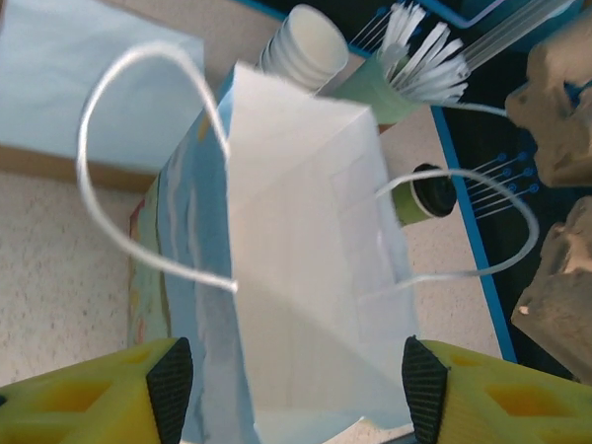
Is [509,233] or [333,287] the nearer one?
[333,287]

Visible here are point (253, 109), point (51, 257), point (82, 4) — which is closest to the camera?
point (253, 109)

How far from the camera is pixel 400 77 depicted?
1.953ft

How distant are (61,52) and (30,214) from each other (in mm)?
166

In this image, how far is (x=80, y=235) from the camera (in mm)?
390

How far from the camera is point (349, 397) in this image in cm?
28.0

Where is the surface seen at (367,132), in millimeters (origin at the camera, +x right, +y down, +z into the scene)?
(52, -65, 280)

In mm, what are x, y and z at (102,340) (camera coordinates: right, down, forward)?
(-188, 115, 369)

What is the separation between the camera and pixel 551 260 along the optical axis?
0.179 metres

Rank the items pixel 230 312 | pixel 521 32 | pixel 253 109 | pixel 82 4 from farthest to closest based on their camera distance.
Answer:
pixel 521 32 > pixel 82 4 > pixel 253 109 > pixel 230 312

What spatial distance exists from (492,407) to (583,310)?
0.429 ft

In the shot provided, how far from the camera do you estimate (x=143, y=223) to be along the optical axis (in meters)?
0.354

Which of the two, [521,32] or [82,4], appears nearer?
[82,4]

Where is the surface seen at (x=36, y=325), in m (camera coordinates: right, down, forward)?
(-0.235, 0.093, 0.343)

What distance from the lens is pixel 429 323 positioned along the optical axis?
2.137 feet

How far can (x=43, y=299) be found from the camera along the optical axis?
1.160 ft

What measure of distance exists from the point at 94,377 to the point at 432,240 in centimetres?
73.3

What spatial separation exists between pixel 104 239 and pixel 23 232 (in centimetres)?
7.1

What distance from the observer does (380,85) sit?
543 millimetres

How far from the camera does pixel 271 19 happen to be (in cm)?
69.3

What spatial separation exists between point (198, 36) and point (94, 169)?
1.010 feet

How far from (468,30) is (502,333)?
25.62 inches

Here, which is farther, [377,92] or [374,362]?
[377,92]
